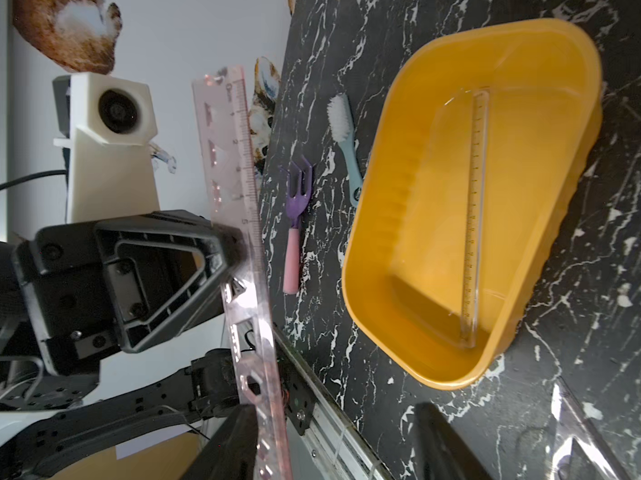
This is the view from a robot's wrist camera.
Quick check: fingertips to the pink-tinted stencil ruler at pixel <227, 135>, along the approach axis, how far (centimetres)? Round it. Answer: 8 centimetres
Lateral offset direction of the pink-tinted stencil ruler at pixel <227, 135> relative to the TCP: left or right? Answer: Left
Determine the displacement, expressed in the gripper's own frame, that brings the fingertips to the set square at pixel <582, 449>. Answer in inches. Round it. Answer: Right 7 inches, down 5 inches, forward 3 inches
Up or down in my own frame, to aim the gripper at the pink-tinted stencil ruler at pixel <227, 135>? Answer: Up
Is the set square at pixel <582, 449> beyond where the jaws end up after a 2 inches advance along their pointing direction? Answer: Yes
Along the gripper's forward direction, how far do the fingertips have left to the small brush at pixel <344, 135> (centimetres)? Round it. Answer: 38 centimetres
